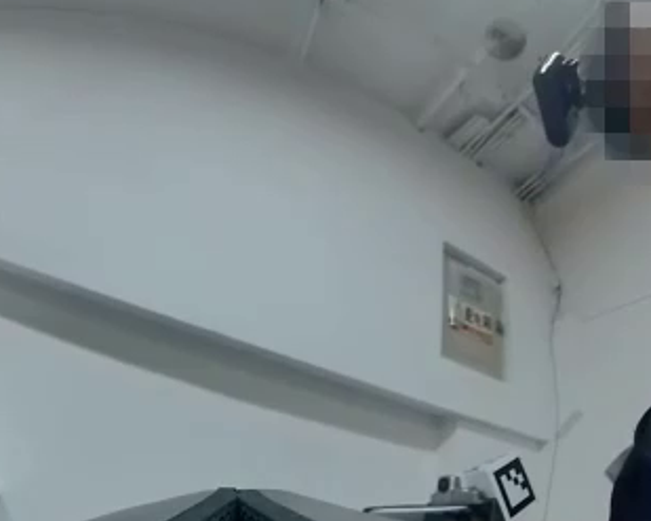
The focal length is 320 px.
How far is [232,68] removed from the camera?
1585 mm

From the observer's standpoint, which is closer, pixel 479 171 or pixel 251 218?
pixel 251 218

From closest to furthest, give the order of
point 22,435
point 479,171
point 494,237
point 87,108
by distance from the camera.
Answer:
point 22,435
point 87,108
point 494,237
point 479,171

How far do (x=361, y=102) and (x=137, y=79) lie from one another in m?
1.203

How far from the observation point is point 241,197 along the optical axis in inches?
47.64

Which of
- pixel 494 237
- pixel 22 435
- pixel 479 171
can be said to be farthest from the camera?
pixel 479 171

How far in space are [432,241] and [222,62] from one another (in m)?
1.397

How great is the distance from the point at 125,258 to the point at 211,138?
0.661m

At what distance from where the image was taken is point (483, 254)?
69.28 inches

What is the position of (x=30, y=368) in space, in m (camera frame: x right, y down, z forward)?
(-0.958, 0.315, 0.712)

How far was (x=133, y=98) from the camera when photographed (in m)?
1.235

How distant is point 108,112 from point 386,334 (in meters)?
1.463

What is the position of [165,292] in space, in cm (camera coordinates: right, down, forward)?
(-49.7, 8.5, 91.3)

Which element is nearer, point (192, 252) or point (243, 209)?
point (192, 252)

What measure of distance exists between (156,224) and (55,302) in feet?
1.543

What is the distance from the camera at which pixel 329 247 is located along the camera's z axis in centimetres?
128.2

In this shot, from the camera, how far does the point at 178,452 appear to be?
2.672 ft

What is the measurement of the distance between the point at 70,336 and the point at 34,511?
2.025 feet

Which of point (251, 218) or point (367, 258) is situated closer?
point (251, 218)

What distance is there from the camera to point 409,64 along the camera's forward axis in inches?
71.73

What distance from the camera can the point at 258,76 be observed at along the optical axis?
162.3 centimetres

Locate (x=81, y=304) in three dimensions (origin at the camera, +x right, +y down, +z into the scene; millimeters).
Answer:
(-845, 121, 895)

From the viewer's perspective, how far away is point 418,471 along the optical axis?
1.172 meters
